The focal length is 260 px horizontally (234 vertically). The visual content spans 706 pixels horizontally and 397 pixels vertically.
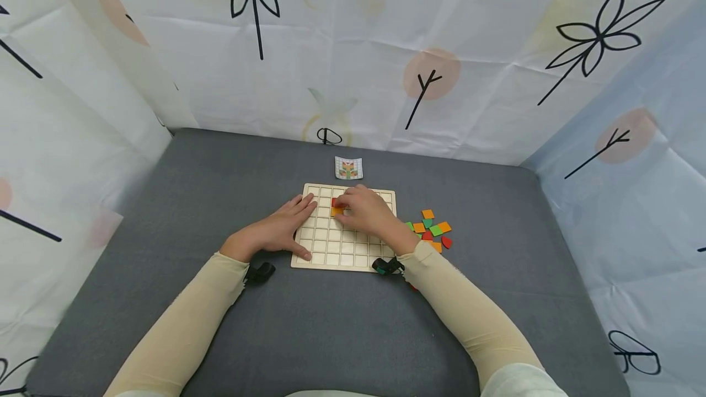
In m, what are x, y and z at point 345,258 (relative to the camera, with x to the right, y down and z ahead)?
(-0.018, 0.140, 0.537)

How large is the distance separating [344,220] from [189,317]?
308 millimetres

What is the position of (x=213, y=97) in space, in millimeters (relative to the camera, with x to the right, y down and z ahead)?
(-307, -244, 563)

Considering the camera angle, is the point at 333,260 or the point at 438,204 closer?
the point at 333,260

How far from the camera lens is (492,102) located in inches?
23.15

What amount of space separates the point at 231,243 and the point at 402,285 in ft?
1.10

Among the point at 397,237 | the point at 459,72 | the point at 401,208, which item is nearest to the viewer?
the point at 397,237

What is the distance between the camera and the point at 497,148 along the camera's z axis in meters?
0.70

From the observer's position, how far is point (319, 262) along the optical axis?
0.52 m

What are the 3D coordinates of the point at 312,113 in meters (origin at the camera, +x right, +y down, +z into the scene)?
(-0.104, -0.230, 0.634)

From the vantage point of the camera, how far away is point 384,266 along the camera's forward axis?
1.600ft

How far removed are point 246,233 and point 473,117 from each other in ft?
1.90

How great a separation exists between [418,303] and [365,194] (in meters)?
0.26

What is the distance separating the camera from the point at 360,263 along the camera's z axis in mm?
532

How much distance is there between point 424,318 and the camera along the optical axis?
1.606ft

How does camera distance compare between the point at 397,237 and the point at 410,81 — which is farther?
the point at 410,81

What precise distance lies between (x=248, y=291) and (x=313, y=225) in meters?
0.19

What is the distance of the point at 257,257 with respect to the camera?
51.1 cm

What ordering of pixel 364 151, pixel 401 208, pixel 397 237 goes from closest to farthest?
1. pixel 397 237
2. pixel 401 208
3. pixel 364 151

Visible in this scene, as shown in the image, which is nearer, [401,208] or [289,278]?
[289,278]

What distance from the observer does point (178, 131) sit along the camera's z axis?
0.68 metres

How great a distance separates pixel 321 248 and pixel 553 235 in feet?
1.87

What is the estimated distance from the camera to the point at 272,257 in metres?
0.51
